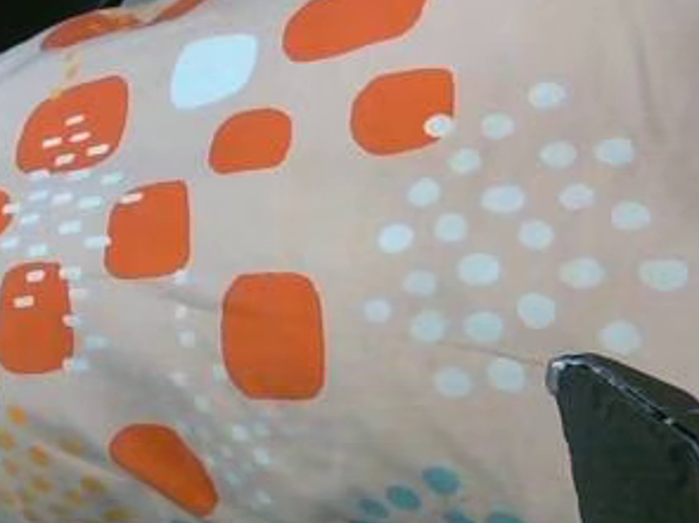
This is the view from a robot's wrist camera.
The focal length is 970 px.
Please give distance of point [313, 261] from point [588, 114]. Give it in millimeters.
137
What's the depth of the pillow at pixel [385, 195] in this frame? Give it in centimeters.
46.4
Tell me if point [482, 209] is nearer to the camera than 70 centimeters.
Yes
